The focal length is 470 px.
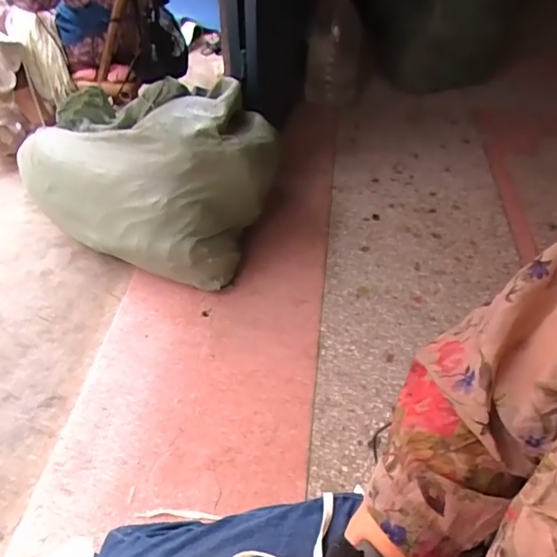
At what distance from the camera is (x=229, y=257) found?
1220 mm

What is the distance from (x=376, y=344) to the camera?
44.62 inches

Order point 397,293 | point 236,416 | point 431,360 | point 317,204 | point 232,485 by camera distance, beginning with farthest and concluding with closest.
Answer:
point 317,204 > point 397,293 > point 236,416 > point 232,485 > point 431,360

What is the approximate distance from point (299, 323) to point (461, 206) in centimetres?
74.5

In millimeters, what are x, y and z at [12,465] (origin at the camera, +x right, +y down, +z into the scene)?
(-531, 373, 934)

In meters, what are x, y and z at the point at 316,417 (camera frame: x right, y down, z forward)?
(0.080, 0.294, 0.993)

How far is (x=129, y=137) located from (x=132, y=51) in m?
0.561

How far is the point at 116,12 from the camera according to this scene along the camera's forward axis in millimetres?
1386

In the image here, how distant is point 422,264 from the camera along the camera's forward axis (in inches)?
53.39

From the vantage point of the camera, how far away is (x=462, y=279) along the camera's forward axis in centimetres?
130.0

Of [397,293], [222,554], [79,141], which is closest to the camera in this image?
[222,554]

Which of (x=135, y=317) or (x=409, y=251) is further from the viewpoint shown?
(x=409, y=251)

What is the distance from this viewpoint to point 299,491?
894mm

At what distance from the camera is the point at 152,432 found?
3.175ft

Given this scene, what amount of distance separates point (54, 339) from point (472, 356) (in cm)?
109.2

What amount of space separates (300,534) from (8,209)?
1529 mm

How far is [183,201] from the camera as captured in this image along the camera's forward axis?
1074 mm

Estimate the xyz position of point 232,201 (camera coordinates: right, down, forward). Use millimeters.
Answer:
(-118, -197, 1193)

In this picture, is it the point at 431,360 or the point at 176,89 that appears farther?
the point at 176,89

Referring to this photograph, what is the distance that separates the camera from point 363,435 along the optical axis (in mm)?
969

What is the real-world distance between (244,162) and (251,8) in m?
0.402

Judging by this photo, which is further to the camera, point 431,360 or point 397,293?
point 397,293

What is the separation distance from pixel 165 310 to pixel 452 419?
37.94 inches
